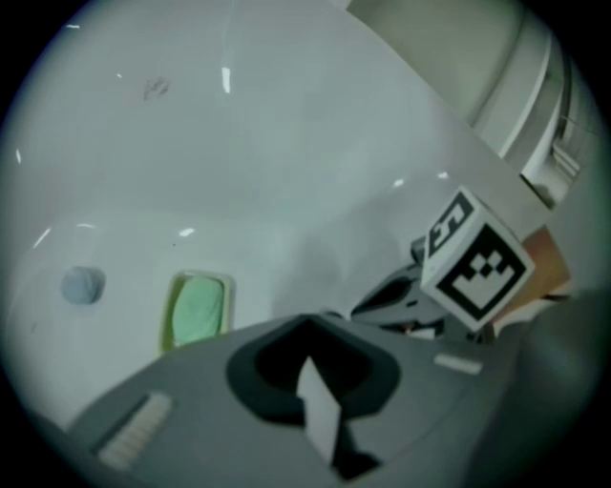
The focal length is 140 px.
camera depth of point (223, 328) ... 14.6 centimetres
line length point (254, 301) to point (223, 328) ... 6.0 centimetres
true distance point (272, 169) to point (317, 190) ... 8.3 centimetres
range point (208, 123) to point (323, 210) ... 22.8 centimetres
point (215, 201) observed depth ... 20.4 centimetres
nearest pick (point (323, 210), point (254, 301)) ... point (254, 301)
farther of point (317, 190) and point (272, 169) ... point (317, 190)
